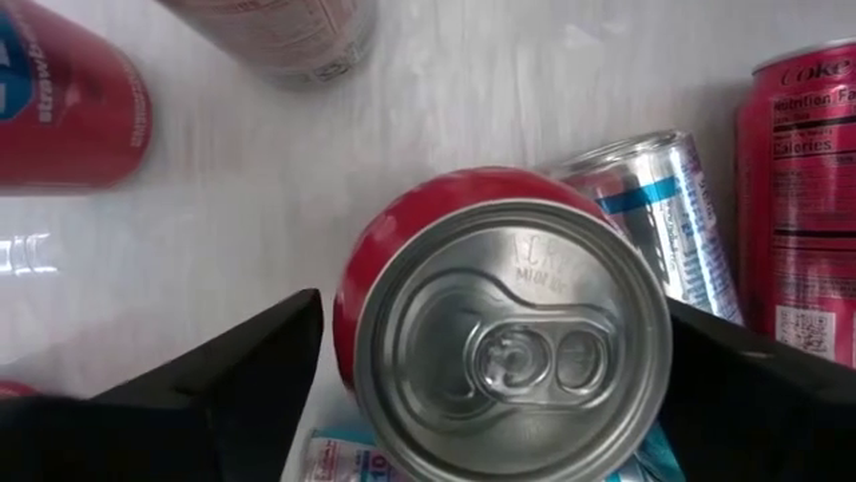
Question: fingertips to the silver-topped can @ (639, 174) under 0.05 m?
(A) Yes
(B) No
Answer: B

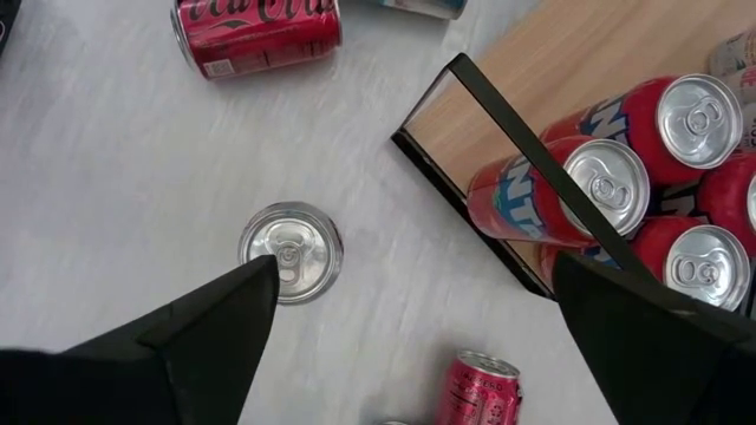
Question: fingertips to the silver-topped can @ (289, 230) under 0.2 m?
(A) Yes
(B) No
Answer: A

